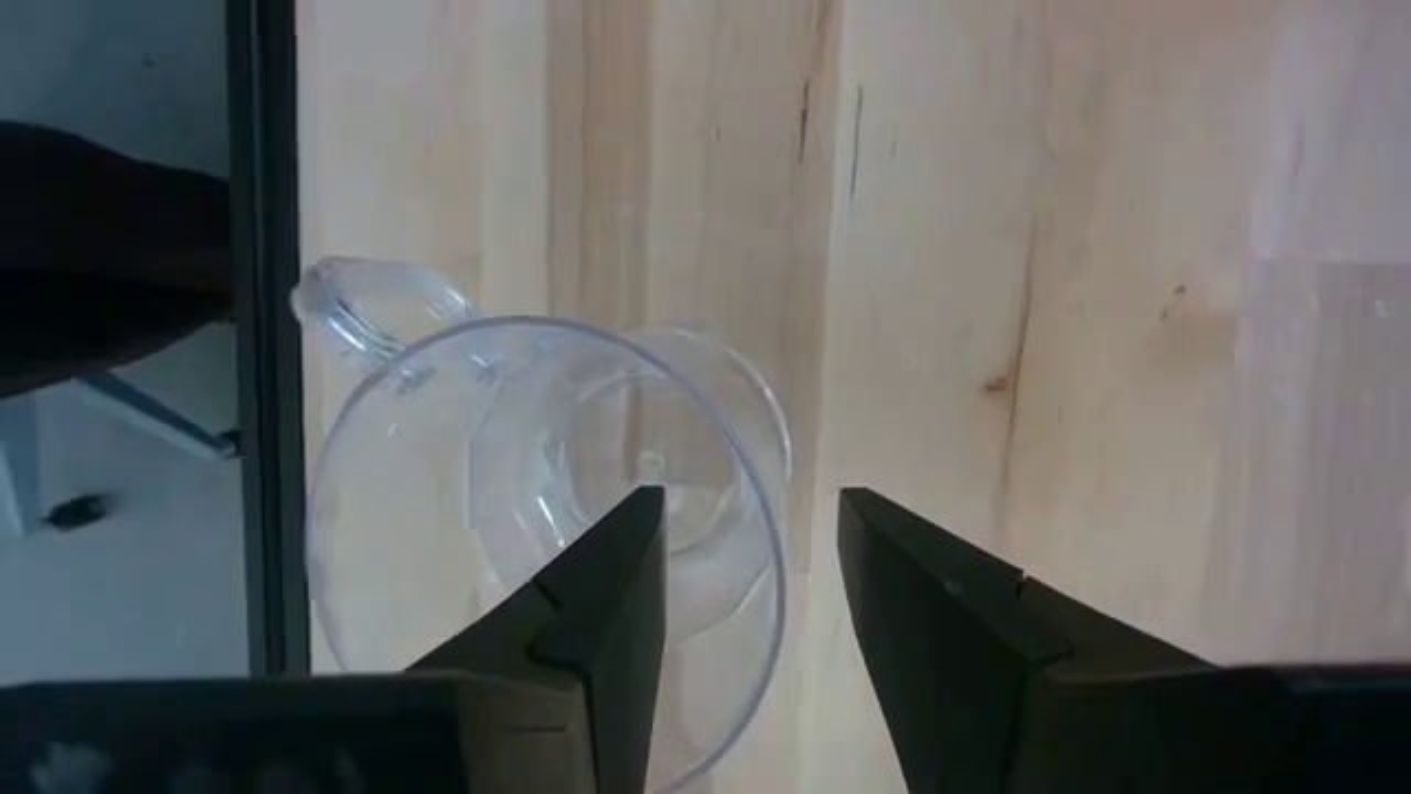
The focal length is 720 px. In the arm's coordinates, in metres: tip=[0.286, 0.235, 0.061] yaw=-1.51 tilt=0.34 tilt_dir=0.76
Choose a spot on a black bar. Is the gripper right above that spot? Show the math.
Black bar: pixel (248, 34)
Spot straight below the gripper: (810, 444)
Error right in the picture ≈ -0.149 m
Error up in the picture ≈ 0.105 m
Picture right, in the arm's axes = (cos(yaw), sin(yaw)) = (cos(-1.51), sin(-1.51)) = (0.061, -0.998)
Picture up, in the arm's axes = (-sin(yaw), cos(yaw)) = (0.998, 0.061)
Move = error right × picture right + error up × picture up = -0.149 × (0.061, -0.998) + 0.105 × (0.998, 0.061) = (0.096, 0.155) m
Goal = tip + move = (0.286, 0.235) + (0.096, 0.155) = (0.382, 0.390) m
Distance to move = √(0.096² + 0.155²) = 0.182 m
Lined up (within 0.02 m)? 0.182 ≥ 0.02, so no
